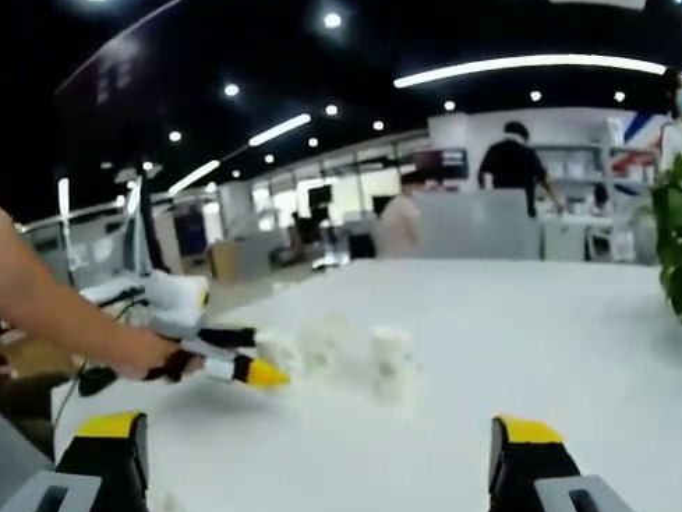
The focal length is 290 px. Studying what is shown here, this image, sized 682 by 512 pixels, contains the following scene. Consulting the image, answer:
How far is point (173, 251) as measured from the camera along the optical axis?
17.257 feet

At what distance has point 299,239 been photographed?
5978 millimetres

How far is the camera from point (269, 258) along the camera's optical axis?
5754 mm

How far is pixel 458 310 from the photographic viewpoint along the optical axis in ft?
1.88

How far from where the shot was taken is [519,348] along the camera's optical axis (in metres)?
0.38

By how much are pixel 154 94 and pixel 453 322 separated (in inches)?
31.67

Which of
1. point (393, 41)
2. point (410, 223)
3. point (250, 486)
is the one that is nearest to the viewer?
point (250, 486)

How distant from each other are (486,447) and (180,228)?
6102 millimetres

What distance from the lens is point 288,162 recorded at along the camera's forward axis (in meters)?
5.70

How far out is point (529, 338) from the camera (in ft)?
1.31

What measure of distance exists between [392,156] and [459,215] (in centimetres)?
511.9

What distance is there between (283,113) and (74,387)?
4.62 meters

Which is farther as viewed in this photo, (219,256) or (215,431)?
(219,256)

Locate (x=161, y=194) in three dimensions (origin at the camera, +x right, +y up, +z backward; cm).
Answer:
(-352.8, 132.4, -503.4)

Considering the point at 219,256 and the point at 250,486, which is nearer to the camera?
the point at 250,486

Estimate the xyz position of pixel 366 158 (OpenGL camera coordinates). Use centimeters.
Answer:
(53.8, 202.5, -589.3)

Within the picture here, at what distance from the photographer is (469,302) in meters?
0.61

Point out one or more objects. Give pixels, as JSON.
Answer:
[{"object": "cups", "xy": [342, 355]}]
